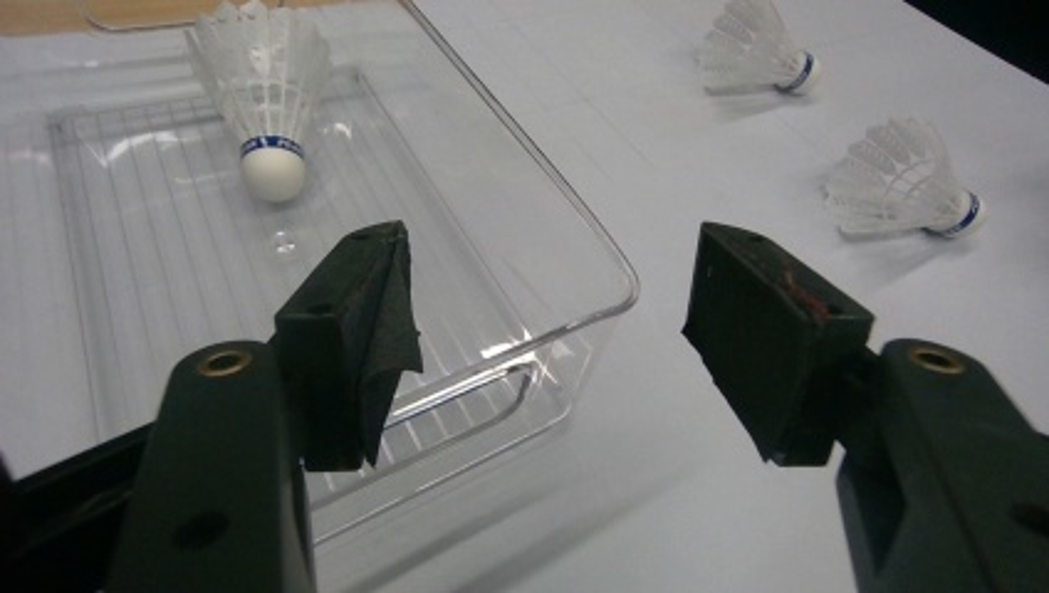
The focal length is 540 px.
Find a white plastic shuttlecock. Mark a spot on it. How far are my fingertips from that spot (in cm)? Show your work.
Where the fingertips would meet: at (548, 273), depth ≈ 10.8 cm
White plastic shuttlecock: at (261, 60), depth ≈ 23.2 cm
Ahead = object depth − fingertip depth = 23.2 − 10.8 = 12.4 cm
Right of the fingertips ≈ -11.9 cm
Down from the fingertips ≈ -9.8 cm
Total distance = √(ahead² + right² + down²) = √(12.4² + (-11.9)² + (-9.8)²) = 19.8 cm
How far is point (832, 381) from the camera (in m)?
0.080
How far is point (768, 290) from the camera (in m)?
0.086
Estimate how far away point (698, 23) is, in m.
0.428
